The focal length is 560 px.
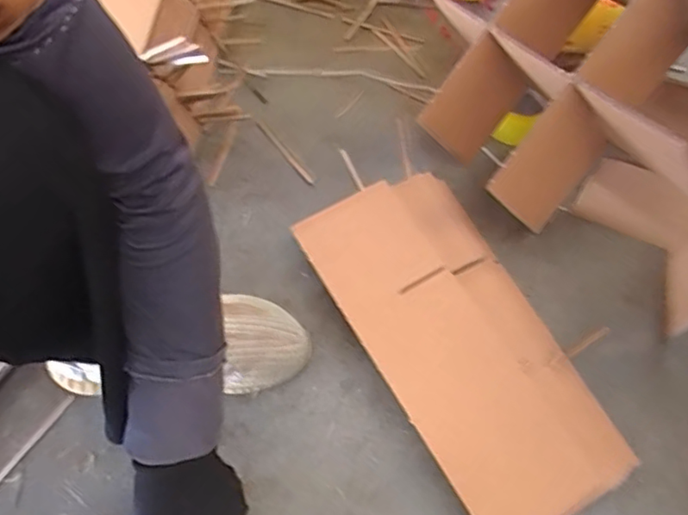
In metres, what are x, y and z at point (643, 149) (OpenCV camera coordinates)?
(0.277, -0.100, 0.500)

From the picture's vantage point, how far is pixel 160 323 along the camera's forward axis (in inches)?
15.04

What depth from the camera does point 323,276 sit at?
61.1 cm

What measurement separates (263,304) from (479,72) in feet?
1.159

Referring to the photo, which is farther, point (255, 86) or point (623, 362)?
point (255, 86)

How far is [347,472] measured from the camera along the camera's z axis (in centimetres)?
57.3

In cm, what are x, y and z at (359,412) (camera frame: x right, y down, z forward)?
(1.8, 16.5, 59.7)

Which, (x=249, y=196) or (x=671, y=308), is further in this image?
(x=249, y=196)

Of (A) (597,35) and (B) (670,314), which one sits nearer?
(B) (670,314)

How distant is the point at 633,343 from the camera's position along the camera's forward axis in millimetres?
619

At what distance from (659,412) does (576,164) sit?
0.287 m

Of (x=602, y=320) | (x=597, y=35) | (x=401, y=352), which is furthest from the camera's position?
(x=597, y=35)

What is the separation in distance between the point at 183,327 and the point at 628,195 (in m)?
0.483

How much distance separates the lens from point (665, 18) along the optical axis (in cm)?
55.3

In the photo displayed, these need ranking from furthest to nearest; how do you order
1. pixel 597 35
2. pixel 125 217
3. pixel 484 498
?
pixel 597 35
pixel 484 498
pixel 125 217

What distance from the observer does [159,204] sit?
0.345 metres

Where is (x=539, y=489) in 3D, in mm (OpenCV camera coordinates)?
(183, 218, 508)

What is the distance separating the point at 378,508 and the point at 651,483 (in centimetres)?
28.4

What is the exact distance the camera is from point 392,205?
0.645 m

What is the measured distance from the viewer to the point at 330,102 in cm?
77.9

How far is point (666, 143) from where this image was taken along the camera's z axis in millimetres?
453

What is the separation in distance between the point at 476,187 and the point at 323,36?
0.324 metres

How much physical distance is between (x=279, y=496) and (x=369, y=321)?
19.7cm
